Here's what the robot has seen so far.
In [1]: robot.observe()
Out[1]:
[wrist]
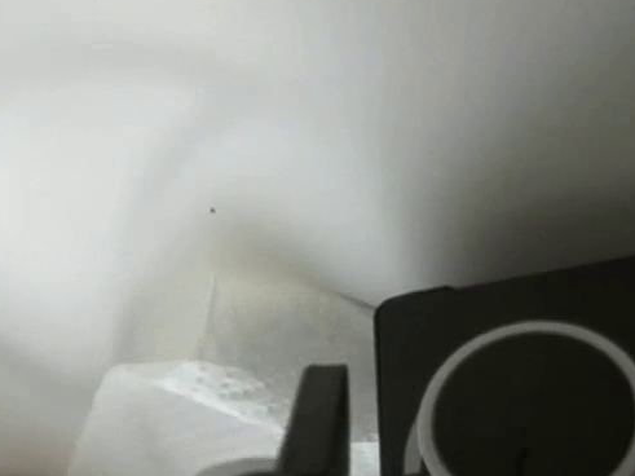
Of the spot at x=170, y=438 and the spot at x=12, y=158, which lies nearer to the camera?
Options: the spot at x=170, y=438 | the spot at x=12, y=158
the spot at x=12, y=158

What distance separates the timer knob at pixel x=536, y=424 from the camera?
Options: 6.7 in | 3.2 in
6.7 in

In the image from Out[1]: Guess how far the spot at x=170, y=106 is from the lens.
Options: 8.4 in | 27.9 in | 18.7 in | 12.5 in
8.4 in

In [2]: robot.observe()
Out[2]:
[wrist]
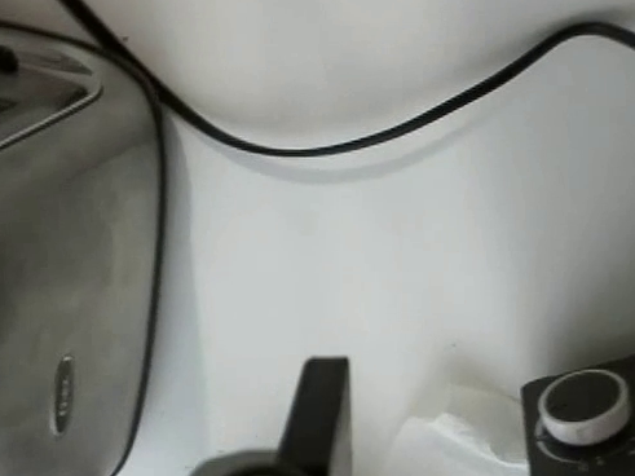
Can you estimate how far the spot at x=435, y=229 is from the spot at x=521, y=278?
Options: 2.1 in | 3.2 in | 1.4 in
2.1 in

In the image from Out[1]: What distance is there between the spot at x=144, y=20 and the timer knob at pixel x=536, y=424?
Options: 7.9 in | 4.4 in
4.4 in

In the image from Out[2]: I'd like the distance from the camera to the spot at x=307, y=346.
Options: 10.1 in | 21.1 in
21.1 in

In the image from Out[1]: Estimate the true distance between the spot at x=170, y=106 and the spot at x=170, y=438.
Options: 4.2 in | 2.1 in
4.2 in

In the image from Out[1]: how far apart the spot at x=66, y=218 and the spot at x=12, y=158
0.8 in

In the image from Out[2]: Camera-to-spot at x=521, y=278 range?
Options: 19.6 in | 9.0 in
19.6 in

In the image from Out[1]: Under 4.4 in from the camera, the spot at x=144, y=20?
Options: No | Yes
No

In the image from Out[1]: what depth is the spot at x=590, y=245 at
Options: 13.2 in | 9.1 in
9.1 in

